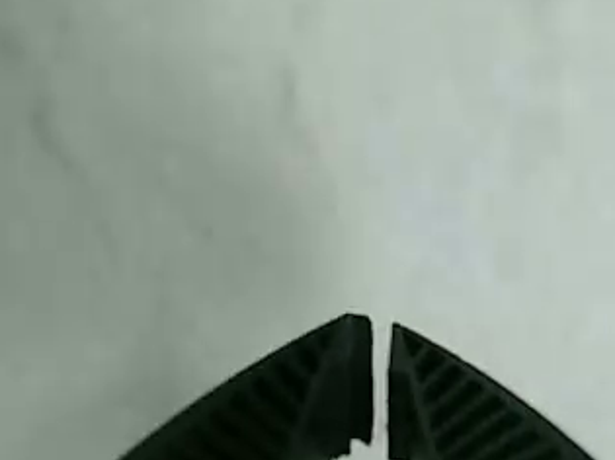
Query: What depth would a depth sensor at the camera report for pixel (455, 314)? (Unit: centimetres) Roughly is fine.
Result: 16
Query: distance pixel (592, 59) and pixel (168, 345)
(Unit: centimetres) Roughly is fine.
Result: 9
Query: At what distance from the camera does pixel (305, 125) appear? (Unit: centimetres) Roughly is fine.
Result: 16
Query: From this vantage point, how far off is pixel (592, 59)? (Unit: centimetres) Roughly is fine.
Result: 16
Query: What is the distance between the camera and pixel (549, 359)? (Unit: centimetres) Roughly is fine.
Result: 16
